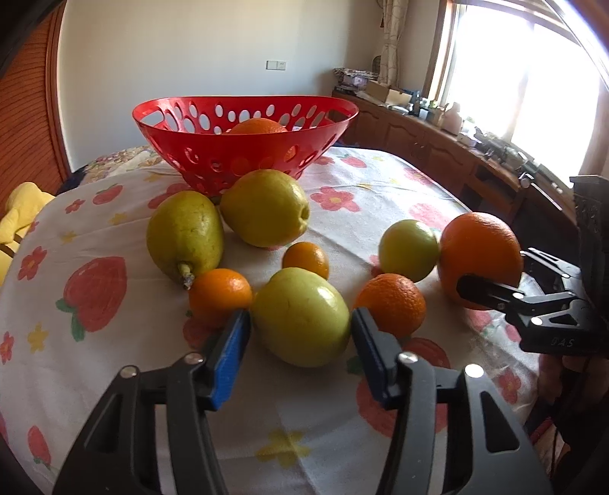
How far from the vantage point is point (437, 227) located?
0.840 ft

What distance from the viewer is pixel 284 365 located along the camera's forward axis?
123mm

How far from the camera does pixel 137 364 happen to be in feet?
0.338

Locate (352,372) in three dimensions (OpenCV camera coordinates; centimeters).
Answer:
(2.9, 7.2, 12.4)

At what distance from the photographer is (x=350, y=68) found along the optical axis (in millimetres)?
1710

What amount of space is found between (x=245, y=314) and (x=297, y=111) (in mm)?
301

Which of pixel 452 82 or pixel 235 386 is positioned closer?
pixel 235 386

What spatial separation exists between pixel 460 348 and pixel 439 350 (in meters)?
0.023

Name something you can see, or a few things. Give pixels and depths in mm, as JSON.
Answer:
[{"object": "red basket", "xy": [213, 152], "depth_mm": 153}, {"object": "yellow-green apple", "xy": [301, 316], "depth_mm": 101}, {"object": "pear", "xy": [185, 236], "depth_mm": 124}]

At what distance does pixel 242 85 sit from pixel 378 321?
6.807ft

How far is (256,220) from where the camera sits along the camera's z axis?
157mm

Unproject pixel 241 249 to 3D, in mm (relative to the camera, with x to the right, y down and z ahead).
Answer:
(-49, -2, 184)

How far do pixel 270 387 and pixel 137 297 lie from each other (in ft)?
0.369

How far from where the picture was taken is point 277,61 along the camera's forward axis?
1.473 meters

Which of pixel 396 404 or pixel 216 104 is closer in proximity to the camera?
pixel 396 404

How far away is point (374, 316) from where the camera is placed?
0.388ft

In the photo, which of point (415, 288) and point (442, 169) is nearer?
point (415, 288)

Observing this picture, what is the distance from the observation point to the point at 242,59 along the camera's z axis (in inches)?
53.54
